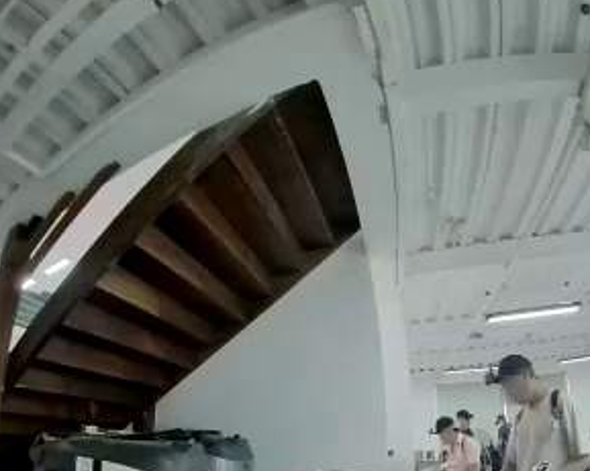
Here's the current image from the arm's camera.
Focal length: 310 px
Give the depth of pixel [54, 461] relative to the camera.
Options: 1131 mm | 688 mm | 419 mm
688 mm
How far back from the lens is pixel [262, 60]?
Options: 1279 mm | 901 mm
1279 mm
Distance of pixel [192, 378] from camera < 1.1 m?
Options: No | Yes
No
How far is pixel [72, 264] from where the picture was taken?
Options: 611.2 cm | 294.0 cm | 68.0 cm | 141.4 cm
141.4 cm
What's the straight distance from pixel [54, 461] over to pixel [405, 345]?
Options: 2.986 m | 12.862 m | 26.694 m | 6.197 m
2.986 m
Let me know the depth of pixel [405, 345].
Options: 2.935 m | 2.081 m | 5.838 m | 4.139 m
2.935 m
